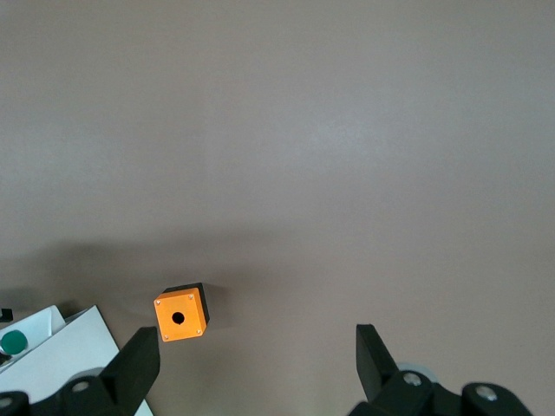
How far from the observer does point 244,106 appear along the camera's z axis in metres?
0.604

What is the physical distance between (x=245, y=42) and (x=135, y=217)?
378mm

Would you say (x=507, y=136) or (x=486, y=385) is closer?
(x=486, y=385)

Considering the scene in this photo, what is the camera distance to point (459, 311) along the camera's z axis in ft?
2.111

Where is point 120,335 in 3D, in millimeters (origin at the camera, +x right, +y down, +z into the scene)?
(-313, 250, 657)

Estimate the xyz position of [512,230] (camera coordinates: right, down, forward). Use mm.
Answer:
(437, 41, 624)

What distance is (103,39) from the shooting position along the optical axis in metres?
0.593

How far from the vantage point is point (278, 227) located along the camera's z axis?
2.065 feet

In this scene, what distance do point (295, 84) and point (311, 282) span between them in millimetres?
368

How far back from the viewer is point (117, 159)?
618mm

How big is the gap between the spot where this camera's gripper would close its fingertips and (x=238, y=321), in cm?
51.9

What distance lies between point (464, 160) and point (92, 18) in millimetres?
716

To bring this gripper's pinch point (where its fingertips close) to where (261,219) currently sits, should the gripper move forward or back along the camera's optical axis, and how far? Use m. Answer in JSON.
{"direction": "forward", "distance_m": 0.464}

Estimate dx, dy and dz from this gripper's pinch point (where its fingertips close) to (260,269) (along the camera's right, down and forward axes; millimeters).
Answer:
(-26, 54, 476)

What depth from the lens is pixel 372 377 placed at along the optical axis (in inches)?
4.85

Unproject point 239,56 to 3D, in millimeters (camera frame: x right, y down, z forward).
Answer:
(-71, -271, 594)

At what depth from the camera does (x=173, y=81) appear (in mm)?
600

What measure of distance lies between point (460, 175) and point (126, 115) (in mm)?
623

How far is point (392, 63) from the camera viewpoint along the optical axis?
592mm

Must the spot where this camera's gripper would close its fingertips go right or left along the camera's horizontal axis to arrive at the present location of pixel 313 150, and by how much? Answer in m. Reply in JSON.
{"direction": "right", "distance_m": 0.072}

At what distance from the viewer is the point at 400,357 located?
2.151 feet

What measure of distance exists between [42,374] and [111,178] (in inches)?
12.95

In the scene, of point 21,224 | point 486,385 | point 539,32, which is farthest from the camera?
point 21,224

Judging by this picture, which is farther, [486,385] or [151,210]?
[151,210]

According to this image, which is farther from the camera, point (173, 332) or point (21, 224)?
point (21, 224)

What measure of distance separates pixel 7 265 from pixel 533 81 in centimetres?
103.6

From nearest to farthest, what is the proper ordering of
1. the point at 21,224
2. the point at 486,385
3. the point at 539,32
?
the point at 486,385, the point at 539,32, the point at 21,224
